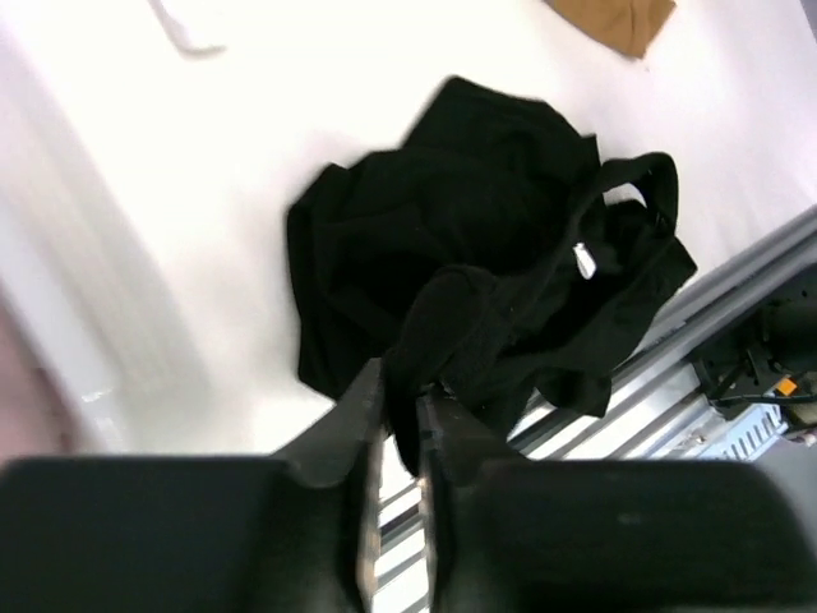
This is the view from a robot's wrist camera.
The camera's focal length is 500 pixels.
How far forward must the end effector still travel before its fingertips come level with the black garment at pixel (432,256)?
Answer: 15 centimeters
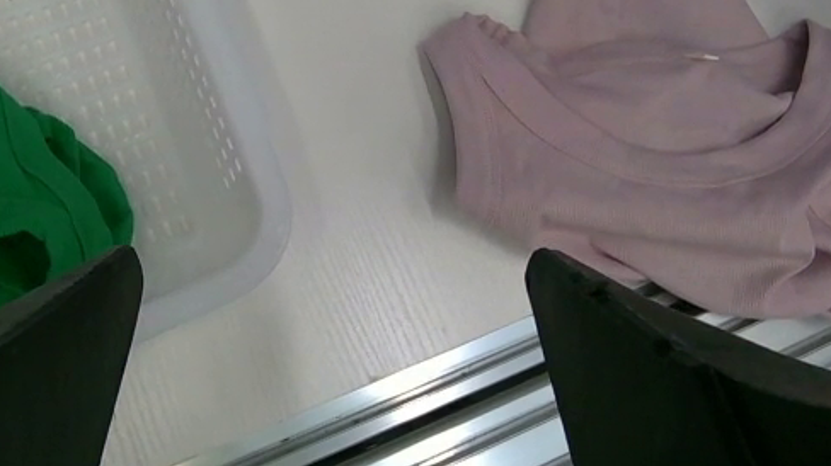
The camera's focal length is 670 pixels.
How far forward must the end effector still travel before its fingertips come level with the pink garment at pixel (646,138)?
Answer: 19 centimeters
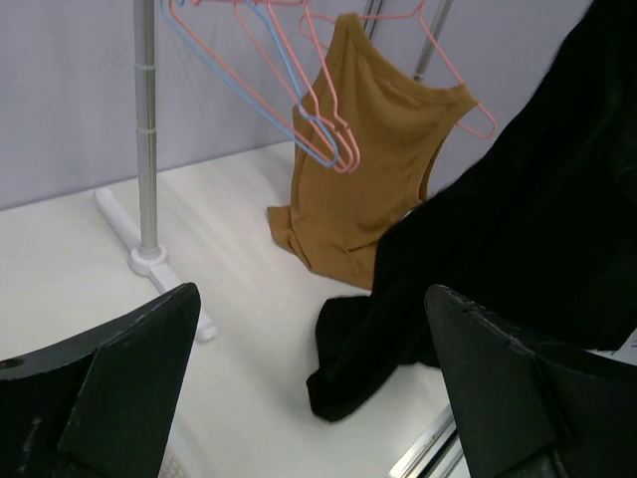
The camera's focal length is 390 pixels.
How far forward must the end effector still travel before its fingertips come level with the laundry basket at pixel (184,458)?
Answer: 2 centimeters
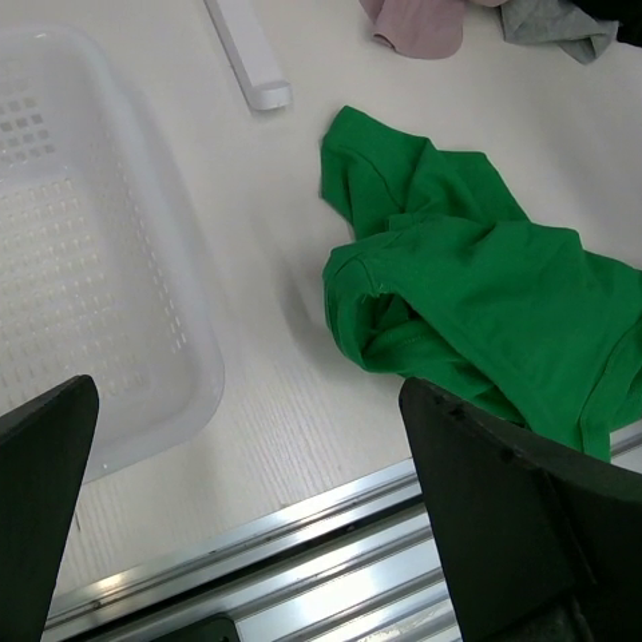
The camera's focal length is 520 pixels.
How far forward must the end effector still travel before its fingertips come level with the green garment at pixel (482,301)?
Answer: 17 centimeters
